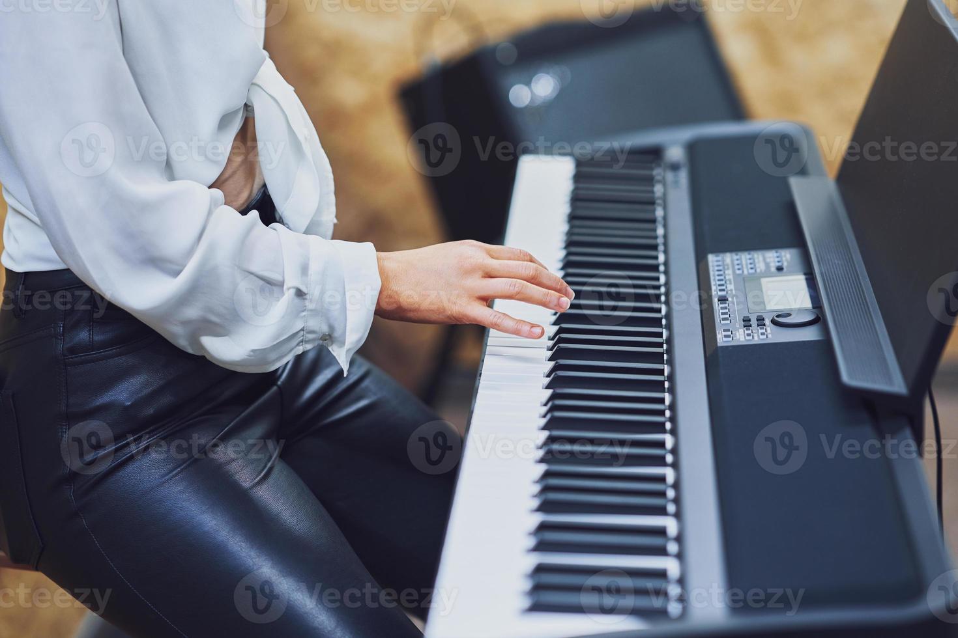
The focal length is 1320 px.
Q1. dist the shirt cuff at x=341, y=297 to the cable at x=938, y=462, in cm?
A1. 49.1

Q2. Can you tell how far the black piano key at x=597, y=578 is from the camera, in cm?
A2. 91.6

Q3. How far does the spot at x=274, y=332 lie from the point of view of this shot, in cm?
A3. 101.3

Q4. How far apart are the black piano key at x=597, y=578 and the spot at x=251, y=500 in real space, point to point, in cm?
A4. 30.2

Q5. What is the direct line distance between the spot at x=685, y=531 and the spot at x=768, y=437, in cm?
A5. 11.0

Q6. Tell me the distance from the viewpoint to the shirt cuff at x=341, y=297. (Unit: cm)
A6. 102.4

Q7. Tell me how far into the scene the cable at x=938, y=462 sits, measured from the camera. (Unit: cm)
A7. 104.9

